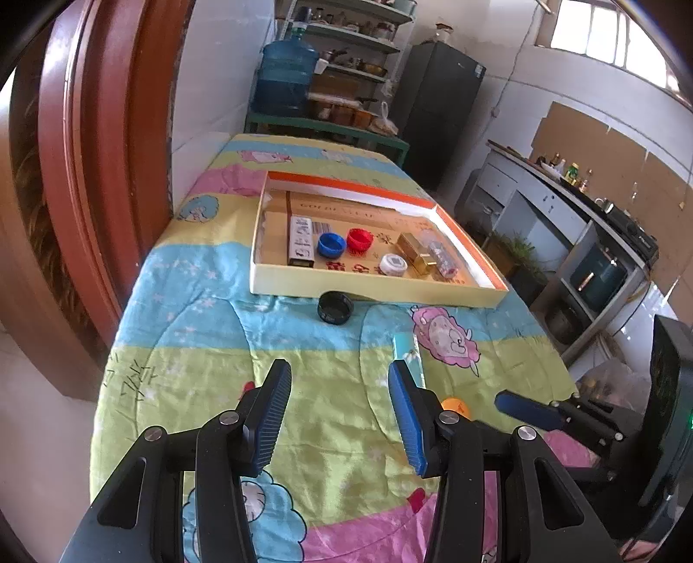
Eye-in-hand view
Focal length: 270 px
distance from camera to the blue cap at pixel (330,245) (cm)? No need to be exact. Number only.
29
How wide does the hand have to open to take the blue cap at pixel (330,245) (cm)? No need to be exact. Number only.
3
